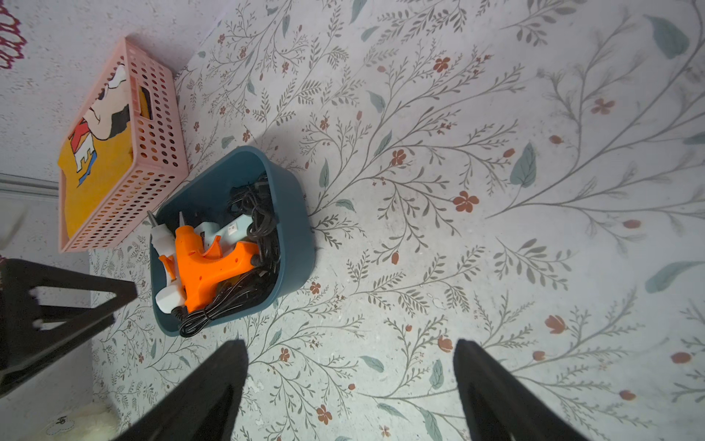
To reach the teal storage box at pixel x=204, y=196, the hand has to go left.
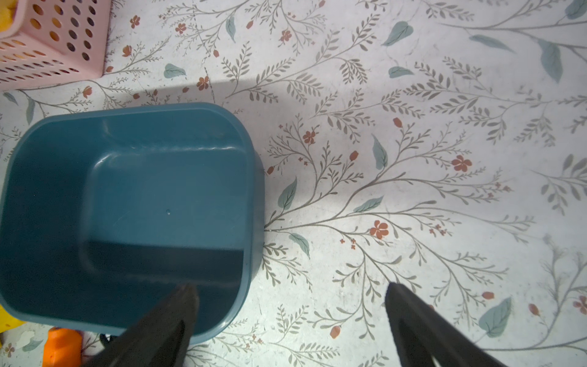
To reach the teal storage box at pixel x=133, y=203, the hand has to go left.
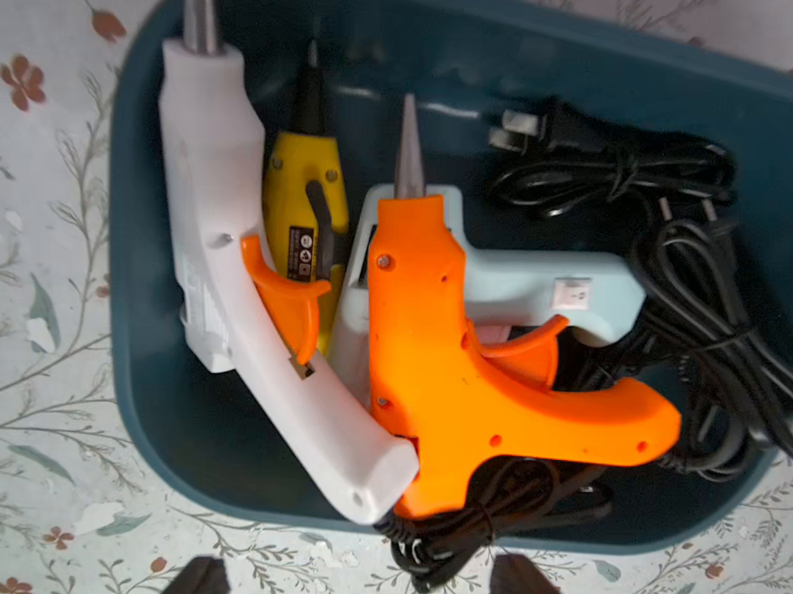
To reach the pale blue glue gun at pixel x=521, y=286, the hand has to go right.
